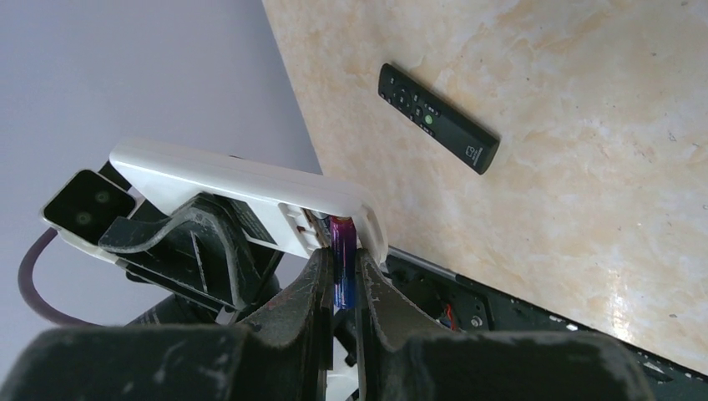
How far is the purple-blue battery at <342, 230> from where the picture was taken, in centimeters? I'd say 13.1 centimeters.
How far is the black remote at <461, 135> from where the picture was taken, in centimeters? I'd say 33.0 centimeters.
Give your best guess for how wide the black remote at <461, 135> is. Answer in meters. The black remote at <461, 135>: about 0.035 meters.
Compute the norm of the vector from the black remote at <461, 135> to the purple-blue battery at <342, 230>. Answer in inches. Around 9.2 inches, point to point.
